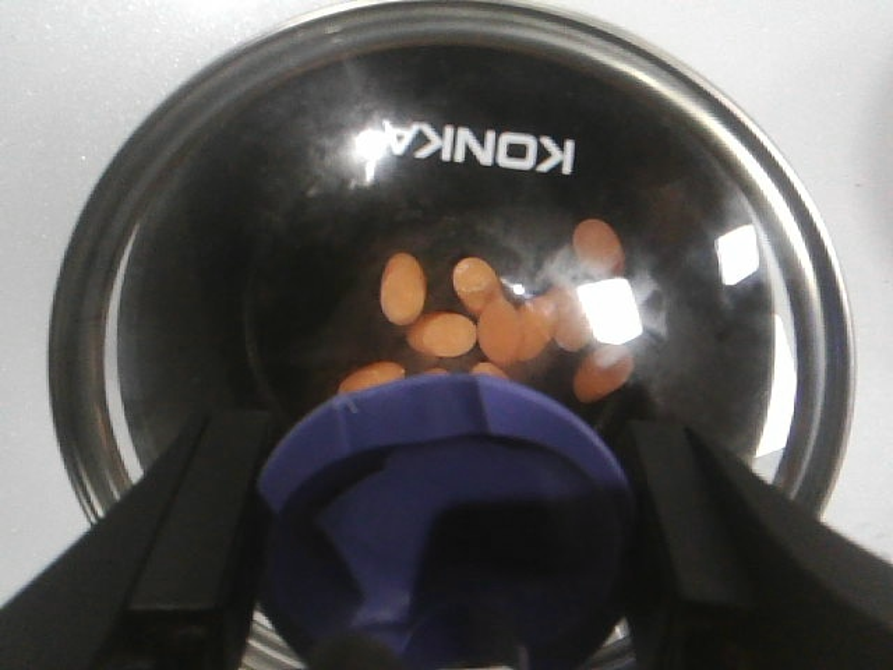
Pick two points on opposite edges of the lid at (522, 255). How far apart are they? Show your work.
True span ~ 20.6 cm
Opposite edges: (66, 261), (829, 252)
Apparent span = sqrt((829 - 66)**2 + (261 - 252)**2) = 763 px
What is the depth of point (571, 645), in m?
0.094
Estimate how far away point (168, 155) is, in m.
0.201
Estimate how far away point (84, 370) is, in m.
0.194
